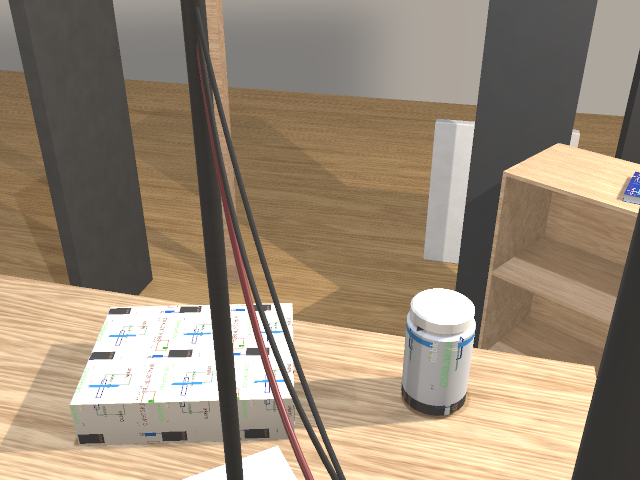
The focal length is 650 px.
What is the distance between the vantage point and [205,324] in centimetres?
74.2

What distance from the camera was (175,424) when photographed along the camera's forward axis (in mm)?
646

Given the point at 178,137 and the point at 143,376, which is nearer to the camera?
the point at 143,376

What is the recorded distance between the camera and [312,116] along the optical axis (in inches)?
178.68

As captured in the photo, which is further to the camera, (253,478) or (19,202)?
(19,202)

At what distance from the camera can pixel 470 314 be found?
0.644 metres

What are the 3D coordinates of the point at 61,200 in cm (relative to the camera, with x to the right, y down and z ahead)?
(-80.3, -12.3, 203.2)

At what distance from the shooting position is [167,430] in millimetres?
650

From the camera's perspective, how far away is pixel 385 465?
63.3cm

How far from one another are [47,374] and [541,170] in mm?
1197

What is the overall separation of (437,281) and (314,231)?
665 mm

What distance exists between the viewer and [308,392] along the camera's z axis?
0.342 meters

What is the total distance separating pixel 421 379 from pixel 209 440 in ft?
0.733

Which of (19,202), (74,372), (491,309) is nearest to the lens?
(74,372)

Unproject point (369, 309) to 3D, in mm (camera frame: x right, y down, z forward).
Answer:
(188, 264, 2485)

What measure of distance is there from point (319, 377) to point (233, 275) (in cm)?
190.2

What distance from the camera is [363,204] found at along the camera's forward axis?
10.816 ft

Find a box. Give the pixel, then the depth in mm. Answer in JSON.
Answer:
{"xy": [175, 377], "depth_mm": 663}
